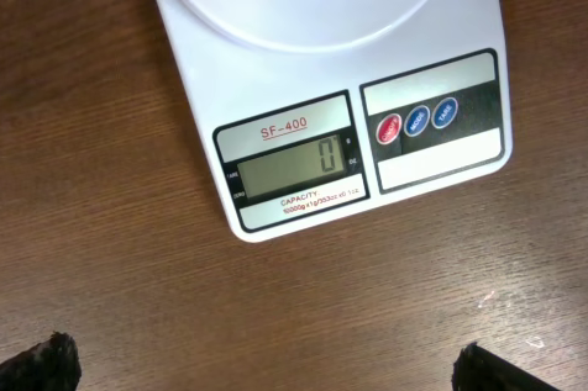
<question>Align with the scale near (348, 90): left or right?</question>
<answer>right</answer>
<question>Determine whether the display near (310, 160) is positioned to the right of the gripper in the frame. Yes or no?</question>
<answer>yes</answer>
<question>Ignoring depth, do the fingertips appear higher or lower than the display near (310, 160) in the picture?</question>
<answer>lower</answer>
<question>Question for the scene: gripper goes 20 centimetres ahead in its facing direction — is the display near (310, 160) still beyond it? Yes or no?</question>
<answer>no</answer>
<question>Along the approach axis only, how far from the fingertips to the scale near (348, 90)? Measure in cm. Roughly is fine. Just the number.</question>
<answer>13</answer>
